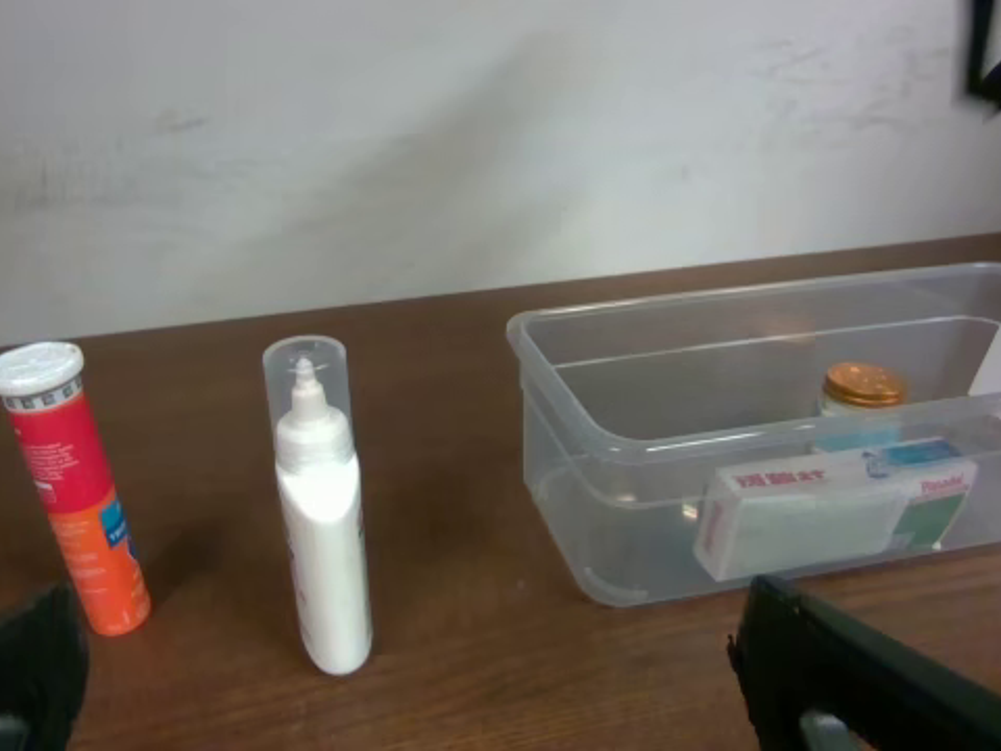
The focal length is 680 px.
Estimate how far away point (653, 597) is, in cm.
31.2
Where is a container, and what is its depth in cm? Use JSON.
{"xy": [672, 378], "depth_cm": 39.6}
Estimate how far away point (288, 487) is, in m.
0.246
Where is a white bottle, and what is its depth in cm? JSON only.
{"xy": [315, 447], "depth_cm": 23.9}
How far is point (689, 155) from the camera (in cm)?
64.2
